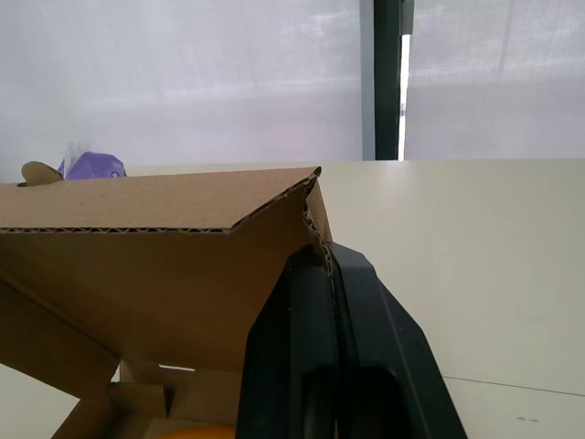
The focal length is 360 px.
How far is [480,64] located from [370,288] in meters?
0.711

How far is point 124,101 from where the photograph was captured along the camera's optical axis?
83.8 centimetres

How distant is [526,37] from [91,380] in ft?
2.485

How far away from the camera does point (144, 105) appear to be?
2.729ft

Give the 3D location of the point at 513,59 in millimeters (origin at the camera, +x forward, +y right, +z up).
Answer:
(617, 386, 281)

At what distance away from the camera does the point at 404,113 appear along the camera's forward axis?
71.2 centimetres

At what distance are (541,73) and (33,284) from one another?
30.44 inches

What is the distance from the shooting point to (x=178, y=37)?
0.725 metres

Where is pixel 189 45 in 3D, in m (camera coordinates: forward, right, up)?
(0.729, -0.211, 0.359)

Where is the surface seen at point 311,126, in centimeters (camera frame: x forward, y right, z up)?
(76.6, 4.0, 20.1)

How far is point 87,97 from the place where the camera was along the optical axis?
0.860 meters

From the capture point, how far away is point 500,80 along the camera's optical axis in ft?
2.102

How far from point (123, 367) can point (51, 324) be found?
7.2 cm

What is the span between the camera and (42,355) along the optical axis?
189 millimetres

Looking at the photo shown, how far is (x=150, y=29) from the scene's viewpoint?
2.392ft

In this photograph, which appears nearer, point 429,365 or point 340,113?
point 429,365

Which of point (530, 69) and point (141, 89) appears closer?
point (530, 69)

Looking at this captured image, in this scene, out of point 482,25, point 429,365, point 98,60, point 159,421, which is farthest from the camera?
point 98,60

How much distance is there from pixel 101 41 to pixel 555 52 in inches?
34.68

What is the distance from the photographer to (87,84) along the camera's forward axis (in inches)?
33.03

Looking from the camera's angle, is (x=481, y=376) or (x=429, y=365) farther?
(x=481, y=376)

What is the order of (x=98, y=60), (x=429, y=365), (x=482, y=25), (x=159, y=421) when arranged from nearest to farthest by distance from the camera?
1. (x=429, y=365)
2. (x=159, y=421)
3. (x=482, y=25)
4. (x=98, y=60)

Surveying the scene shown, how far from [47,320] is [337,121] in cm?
65.4
